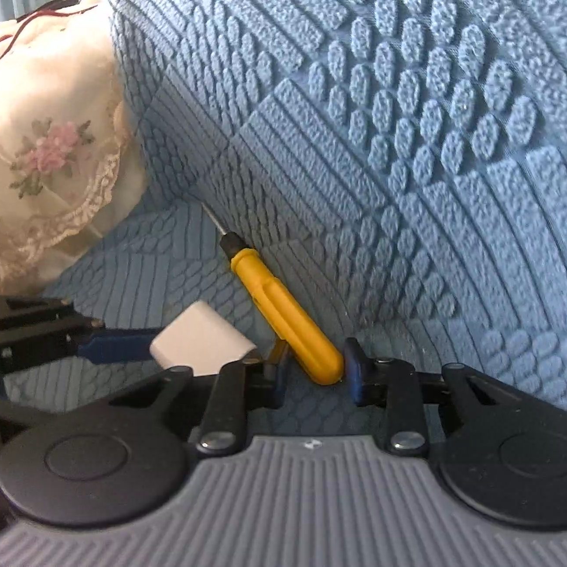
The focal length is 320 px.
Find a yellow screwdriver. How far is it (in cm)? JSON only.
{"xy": [317, 355], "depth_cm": 13.6}
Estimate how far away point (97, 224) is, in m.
0.20
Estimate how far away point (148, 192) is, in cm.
21.0
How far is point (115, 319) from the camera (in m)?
0.17
